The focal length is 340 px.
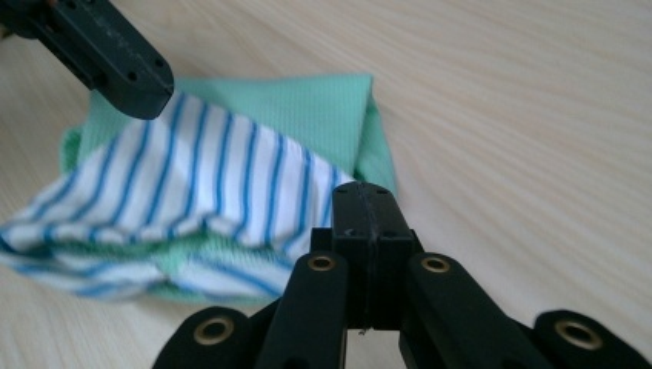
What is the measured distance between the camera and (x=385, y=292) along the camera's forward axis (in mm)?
73

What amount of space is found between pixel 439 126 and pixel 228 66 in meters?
0.15

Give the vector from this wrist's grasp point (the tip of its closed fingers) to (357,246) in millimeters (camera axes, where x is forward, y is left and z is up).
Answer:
(-41, 2, -7)

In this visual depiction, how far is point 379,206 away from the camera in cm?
8.4

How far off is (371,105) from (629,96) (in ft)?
0.50

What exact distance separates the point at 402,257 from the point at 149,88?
0.11m

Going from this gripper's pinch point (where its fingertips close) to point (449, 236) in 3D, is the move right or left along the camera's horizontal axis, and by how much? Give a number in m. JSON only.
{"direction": "right", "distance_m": 0.051}

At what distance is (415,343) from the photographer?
6.6 centimetres

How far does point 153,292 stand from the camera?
151mm

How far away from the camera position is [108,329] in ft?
0.48

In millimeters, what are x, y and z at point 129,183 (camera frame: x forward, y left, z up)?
(167, 98, 0)

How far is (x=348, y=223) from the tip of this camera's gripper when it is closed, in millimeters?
35

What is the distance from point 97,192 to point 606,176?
0.26m

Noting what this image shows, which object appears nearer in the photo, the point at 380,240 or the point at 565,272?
the point at 380,240

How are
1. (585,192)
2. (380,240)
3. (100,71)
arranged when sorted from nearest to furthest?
(380,240) → (100,71) → (585,192)

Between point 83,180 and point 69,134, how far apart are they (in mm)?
49

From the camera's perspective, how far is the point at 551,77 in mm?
209

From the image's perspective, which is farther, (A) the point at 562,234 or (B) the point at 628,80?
(B) the point at 628,80

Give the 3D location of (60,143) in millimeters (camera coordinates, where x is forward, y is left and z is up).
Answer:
(208, 166, 25)

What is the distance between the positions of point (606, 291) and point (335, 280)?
0.480 feet

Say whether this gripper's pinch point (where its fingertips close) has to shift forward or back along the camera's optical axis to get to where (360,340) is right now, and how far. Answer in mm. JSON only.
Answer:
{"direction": "forward", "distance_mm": 24}

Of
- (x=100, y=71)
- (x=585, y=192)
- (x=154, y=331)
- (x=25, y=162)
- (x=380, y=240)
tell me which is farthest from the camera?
(x=25, y=162)

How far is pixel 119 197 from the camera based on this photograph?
0.16 meters

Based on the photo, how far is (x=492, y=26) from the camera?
238 mm

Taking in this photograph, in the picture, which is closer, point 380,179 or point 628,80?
point 380,179

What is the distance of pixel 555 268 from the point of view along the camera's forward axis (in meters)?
0.15

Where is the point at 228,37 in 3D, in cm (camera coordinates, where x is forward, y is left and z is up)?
(25.1, 7.3, 11.1)
